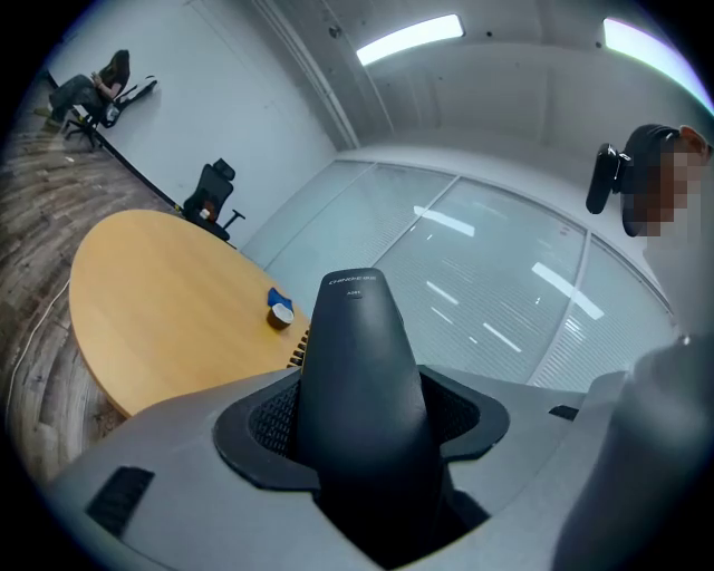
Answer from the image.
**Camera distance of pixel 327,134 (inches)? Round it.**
90 in from the camera.

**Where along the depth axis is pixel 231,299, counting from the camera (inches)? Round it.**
About 20 in from the camera.

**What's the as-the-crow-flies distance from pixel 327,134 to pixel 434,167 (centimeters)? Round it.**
212 cm

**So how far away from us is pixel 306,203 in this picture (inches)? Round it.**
Maybe 81 in.

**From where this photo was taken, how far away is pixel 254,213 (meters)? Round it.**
2.31 m from the camera.

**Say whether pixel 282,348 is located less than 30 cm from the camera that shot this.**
No.

